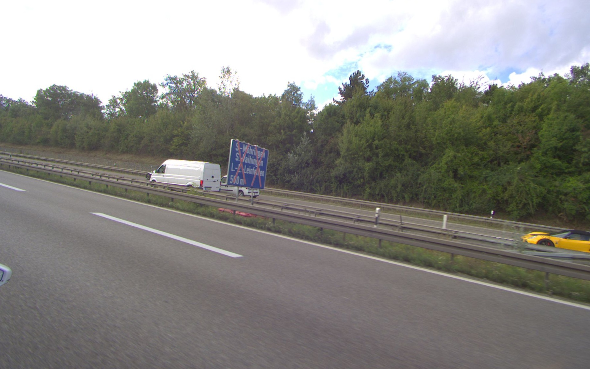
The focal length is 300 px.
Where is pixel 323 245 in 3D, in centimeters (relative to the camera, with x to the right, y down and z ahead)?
(81, 153, 916)

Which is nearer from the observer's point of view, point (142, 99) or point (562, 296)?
point (562, 296)

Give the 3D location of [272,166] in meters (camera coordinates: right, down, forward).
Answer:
(-2.81, -3.06, 36.17)

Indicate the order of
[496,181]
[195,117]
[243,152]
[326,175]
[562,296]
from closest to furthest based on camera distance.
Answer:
[562,296] → [243,152] → [496,181] → [326,175] → [195,117]

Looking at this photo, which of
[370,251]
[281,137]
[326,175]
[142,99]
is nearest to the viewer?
[370,251]

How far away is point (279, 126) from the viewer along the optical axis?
37.7 meters

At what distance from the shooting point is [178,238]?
7.30 metres

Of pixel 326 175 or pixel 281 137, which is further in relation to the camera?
pixel 281 137

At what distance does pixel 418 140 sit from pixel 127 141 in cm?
4672

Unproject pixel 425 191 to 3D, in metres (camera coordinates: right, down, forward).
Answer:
(12.05, -0.15, 28.30)

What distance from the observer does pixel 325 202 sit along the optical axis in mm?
29421

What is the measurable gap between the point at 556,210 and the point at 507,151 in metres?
6.08

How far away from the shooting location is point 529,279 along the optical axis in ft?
24.0

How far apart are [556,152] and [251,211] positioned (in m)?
28.5

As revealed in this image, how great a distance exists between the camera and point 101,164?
5232 cm

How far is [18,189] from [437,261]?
1638 centimetres

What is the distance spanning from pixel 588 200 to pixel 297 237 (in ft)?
85.6

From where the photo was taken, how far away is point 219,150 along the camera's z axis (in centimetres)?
3988

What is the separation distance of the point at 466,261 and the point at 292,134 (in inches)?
1188

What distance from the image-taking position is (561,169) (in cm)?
2568

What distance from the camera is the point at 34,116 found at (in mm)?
76619

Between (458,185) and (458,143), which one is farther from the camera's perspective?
(458,143)

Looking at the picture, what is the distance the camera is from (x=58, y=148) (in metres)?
64.6
